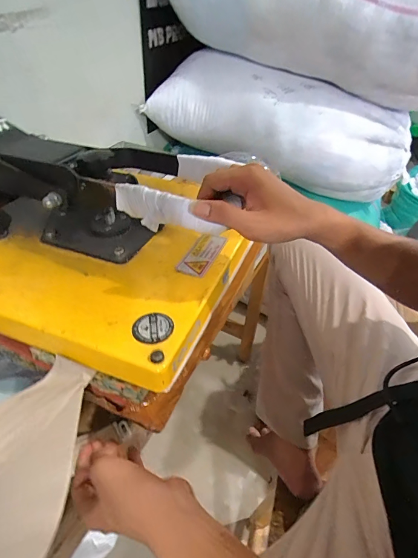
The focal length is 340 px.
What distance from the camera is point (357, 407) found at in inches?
17.11

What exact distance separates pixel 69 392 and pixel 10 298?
0.13 m

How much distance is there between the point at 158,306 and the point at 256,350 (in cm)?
111.9

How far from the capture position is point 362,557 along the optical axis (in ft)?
1.07

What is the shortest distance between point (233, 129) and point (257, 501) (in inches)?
46.11

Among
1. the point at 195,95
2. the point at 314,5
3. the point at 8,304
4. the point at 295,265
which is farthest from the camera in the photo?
the point at 195,95

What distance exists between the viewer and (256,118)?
110.5 cm

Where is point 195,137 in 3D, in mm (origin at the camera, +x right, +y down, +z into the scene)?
(-47, -503, 1200)

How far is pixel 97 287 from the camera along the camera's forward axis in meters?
0.41

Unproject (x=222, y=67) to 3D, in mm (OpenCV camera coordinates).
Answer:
(45, -711, 1120)

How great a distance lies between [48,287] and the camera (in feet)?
1.33

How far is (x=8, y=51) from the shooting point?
2.614 ft

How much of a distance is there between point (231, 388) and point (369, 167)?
3.121 ft

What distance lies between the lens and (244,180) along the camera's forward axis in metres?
0.35

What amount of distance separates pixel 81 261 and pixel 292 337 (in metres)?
0.41

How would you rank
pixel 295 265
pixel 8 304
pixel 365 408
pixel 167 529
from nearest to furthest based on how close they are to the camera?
1. pixel 167 529
2. pixel 8 304
3. pixel 365 408
4. pixel 295 265

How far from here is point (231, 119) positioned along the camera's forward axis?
1121mm

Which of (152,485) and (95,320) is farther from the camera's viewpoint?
(95,320)

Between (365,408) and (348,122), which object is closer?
(365,408)

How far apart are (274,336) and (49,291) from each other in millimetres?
438

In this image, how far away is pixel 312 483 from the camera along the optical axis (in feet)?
2.02

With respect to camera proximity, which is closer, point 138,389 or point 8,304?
point 138,389

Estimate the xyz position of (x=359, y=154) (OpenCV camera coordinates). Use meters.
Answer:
(0.483, -0.401, 1.070)
